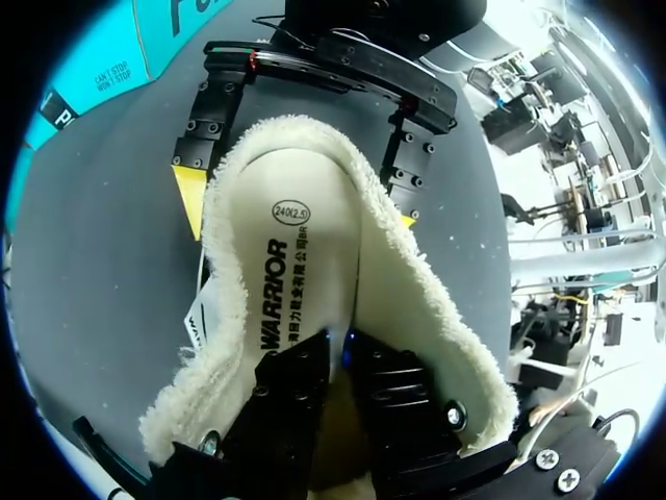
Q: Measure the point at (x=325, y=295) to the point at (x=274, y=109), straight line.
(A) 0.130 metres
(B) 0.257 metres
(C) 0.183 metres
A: A
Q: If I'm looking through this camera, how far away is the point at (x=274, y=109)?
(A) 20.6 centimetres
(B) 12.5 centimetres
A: B
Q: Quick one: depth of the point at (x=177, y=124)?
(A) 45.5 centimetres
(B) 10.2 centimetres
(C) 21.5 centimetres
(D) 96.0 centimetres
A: B
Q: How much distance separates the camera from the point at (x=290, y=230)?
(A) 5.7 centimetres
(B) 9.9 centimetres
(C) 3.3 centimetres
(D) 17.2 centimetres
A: B
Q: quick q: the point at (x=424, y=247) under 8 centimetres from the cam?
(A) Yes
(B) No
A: B
